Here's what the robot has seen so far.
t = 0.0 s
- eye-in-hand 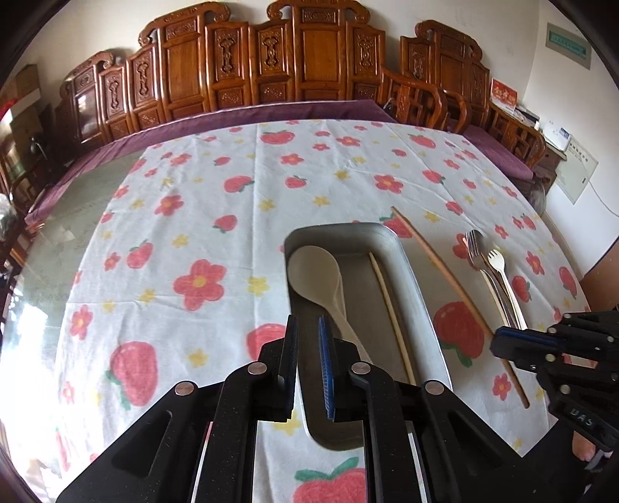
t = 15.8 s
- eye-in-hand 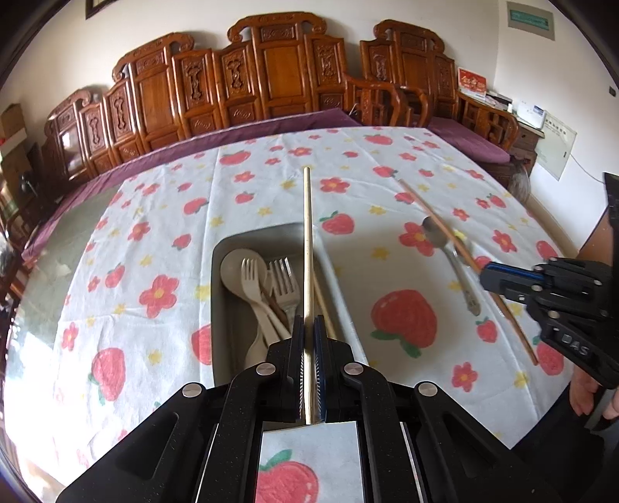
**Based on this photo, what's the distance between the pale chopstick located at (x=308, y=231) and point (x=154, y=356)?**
23.3 centimeters

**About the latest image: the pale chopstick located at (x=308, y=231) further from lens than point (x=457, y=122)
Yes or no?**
no

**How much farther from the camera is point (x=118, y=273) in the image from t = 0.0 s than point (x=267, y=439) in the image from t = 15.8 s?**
9.4 centimeters

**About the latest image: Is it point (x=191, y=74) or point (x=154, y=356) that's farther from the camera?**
point (x=191, y=74)

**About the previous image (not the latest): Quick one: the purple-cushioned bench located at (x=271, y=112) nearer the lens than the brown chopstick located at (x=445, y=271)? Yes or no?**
no

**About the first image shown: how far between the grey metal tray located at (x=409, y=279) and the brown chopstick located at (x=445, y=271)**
10.7 centimeters

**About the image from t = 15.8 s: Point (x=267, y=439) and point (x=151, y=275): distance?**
27.8 centimeters

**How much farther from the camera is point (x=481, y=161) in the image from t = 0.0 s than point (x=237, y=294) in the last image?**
25.2 centimeters

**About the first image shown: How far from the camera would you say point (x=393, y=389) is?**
6.8 centimeters

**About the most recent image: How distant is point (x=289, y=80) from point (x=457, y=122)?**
106.0 centimeters

